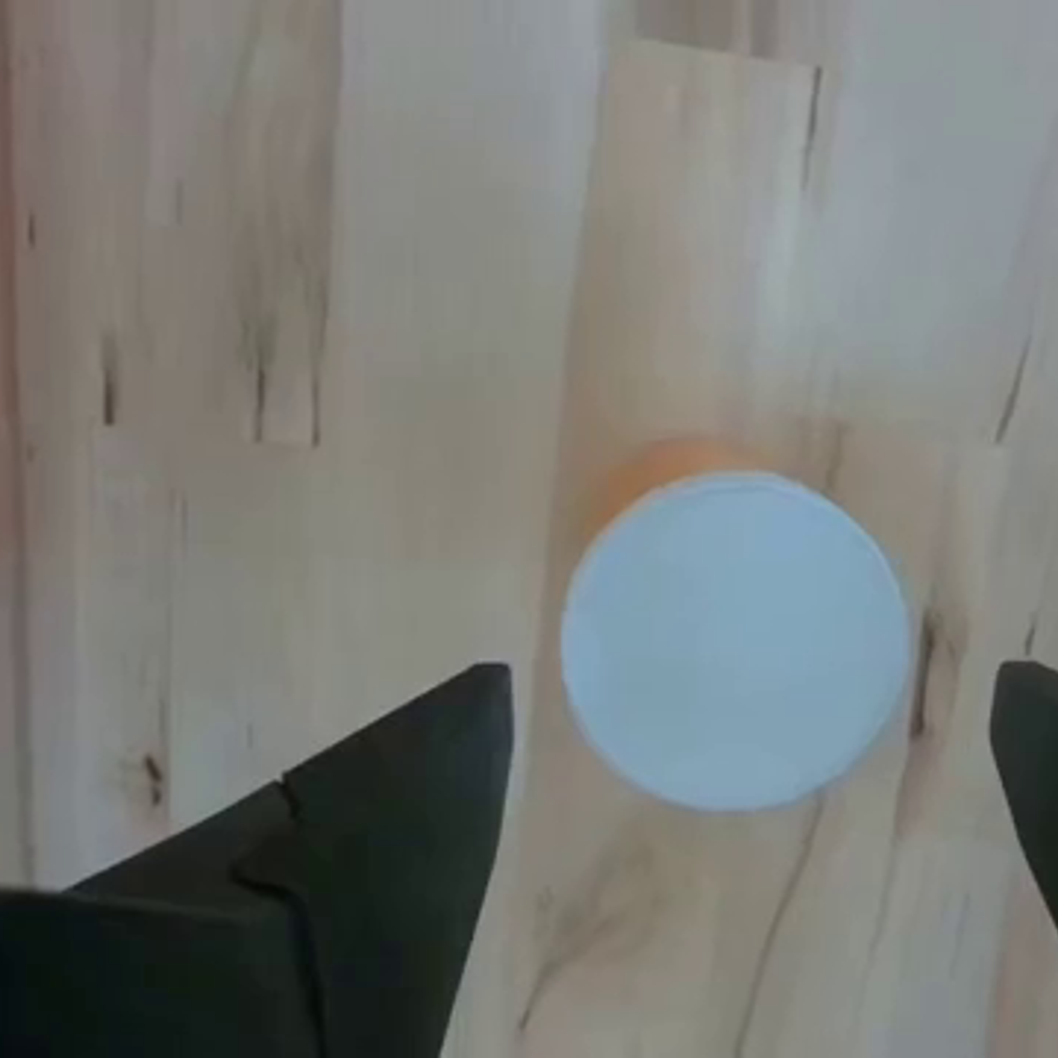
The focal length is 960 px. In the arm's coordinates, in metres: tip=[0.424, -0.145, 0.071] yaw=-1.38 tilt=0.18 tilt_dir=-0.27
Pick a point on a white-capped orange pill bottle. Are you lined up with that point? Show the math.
White-capped orange pill bottle: at (733, 639)
Going straight down, the gripper lands at: (738, 661)
Gap right in the picture ≈ -0.001 m
Gap up in the picture ≈ 0.003 m
Picture right, in the arm's axes = (cos(yaw), sin(yaw)) = (cos(-1.38), sin(-1.38)) = (0.190, -0.982)
Picture up, in the arm's axes = (-sin(yaw), cos(yaw)) = (0.982, 0.190)
Move = gap right · picture right + gap up · picture up = -0.001 · (0.190, -0.982) + 0.003 · (0.982, 0.190) = (0.003, 0.002) m
Target = tip + move = (0.424, -0.145) + (0.003, 0.002) = (0.427, -0.143) m
Length of the move = √(0.003² + 0.002²) = 0.004 m
Lined up (within 0.02 m)? 0.004 < 0.02, so yes
